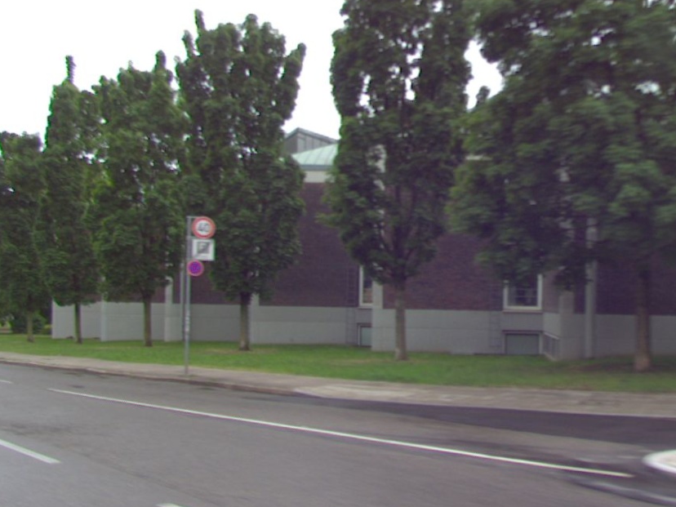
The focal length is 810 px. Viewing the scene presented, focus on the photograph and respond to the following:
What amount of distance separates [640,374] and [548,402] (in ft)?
16.4

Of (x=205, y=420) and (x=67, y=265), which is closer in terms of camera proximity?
(x=205, y=420)

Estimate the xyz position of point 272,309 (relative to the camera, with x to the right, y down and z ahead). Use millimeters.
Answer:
(-3186, 2783, 41995)

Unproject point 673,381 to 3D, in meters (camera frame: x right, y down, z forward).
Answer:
(7.40, 2.73, 16.99)

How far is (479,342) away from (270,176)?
10757 millimetres

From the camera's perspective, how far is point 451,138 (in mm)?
25249

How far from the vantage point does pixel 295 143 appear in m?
50.1

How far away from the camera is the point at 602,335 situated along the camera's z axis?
83.3 feet

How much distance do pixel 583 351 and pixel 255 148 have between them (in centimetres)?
1621

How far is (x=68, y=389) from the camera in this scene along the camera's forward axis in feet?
70.7

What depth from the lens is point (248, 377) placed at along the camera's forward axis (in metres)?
23.3

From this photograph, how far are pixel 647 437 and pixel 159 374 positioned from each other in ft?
60.3

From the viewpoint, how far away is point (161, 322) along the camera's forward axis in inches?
2278

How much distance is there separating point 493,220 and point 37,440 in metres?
11.8

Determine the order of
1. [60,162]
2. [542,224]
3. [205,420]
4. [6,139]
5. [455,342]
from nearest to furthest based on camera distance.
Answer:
[205,420], [542,224], [455,342], [60,162], [6,139]

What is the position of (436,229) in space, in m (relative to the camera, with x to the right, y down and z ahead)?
(3.34, -0.77, 27.20)

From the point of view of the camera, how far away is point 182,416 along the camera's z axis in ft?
48.1

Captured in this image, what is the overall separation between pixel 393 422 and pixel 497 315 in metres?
20.7

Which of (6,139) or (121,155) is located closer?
(121,155)

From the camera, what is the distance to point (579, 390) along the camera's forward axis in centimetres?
1696

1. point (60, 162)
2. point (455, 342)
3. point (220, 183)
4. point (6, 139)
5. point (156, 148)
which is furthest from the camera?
point (6, 139)

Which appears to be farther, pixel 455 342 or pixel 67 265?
pixel 67 265

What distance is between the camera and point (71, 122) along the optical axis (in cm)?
5228
